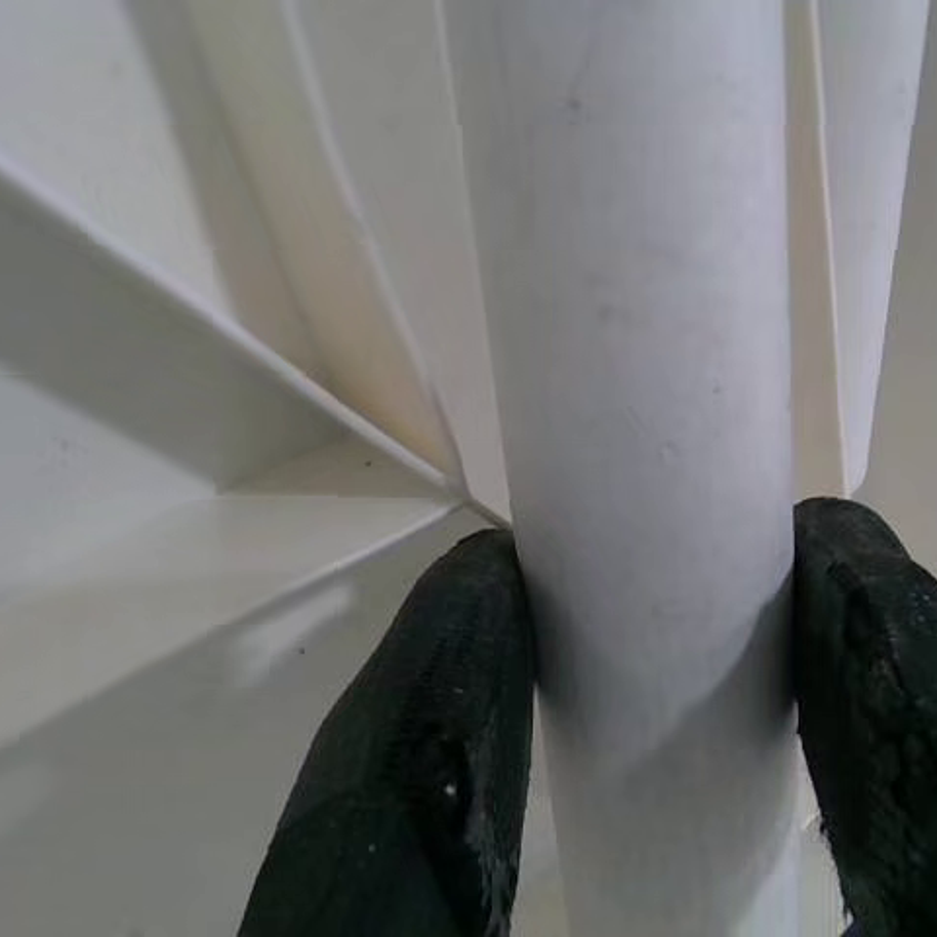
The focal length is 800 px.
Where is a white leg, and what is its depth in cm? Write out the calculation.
Position in the image: (637, 449)
Edges: (505, 471), (790, 464)
Size in the image = √((790 - 505)² + (471 - 464)²) = 285 px
Real size ≈ 3.0 cm
Distance = focal length · real size / size in the image = 800 · 3.0 / 285 = 8.4 cm
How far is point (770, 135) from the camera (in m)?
0.077
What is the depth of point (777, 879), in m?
0.098
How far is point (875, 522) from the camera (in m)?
0.087
